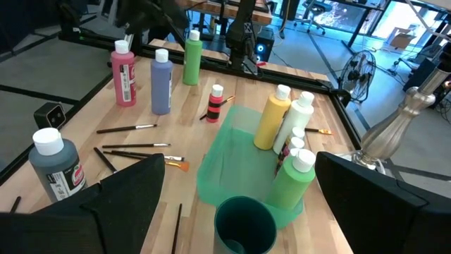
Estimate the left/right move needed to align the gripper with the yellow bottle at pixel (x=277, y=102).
right by 100 mm

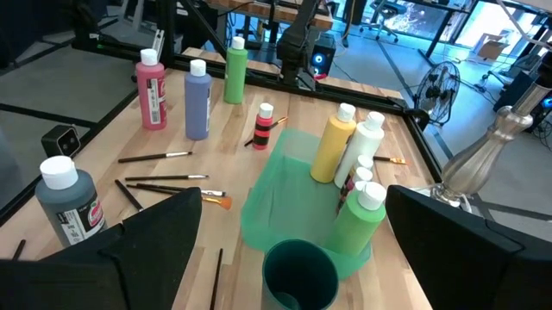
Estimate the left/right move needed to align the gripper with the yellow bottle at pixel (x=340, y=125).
right by 100 mm

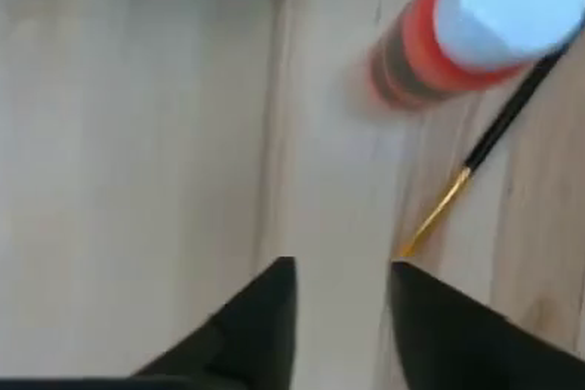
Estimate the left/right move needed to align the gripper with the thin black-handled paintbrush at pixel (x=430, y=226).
right by 43 mm

